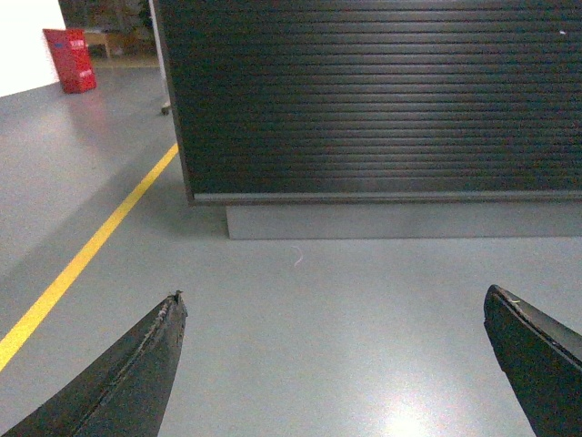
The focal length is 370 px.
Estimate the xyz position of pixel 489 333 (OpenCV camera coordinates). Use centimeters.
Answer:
(5.1, 2.9, 9.9)

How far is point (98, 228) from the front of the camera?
1323mm

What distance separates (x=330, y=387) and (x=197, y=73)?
78.3 cm

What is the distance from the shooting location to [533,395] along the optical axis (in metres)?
0.082

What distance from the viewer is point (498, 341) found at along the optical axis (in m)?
0.093

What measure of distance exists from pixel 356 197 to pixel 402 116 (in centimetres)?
24.7

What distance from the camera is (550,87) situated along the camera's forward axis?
0.905 meters

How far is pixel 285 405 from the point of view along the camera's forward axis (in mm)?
720

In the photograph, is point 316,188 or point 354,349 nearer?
point 354,349

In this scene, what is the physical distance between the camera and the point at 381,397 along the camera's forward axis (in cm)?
73.6

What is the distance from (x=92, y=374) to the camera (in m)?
0.073

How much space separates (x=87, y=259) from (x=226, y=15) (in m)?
0.851

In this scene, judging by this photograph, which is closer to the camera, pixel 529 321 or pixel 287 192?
pixel 529 321

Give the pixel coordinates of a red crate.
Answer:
[72, 59]

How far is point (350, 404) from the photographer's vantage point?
28.45 inches

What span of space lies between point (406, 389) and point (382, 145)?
0.593 m

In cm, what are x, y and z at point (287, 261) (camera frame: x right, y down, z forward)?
(-3.5, 11.0, 113.5)
